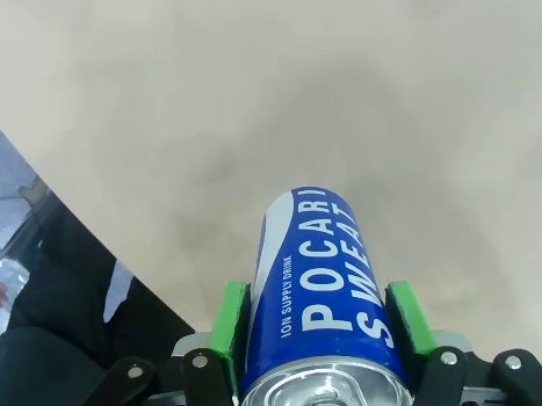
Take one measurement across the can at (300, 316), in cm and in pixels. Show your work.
Real size ~ 4.3 cm
Opposite edges: (251, 315), (387, 320)
Size in the image = sqrt((387 - 251)**2 + (320 - 315)**2) = 136 px
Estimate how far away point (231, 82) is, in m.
0.408
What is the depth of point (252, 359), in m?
0.112
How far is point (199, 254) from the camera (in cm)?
49.7
